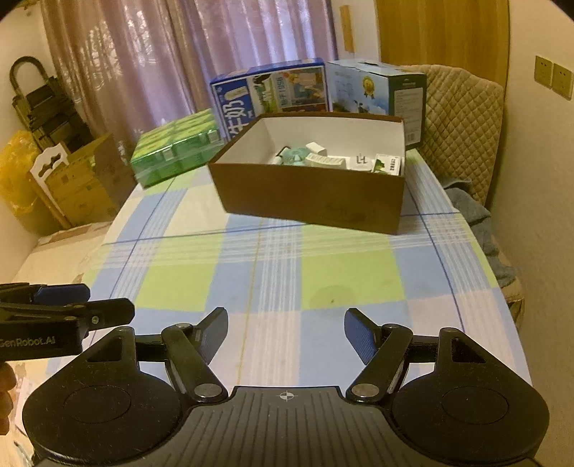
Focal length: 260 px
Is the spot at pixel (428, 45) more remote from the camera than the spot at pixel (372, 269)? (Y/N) Y
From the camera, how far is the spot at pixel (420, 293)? 34.5 cm
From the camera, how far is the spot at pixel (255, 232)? 48.8 cm
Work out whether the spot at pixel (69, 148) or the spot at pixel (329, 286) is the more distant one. the spot at pixel (69, 148)
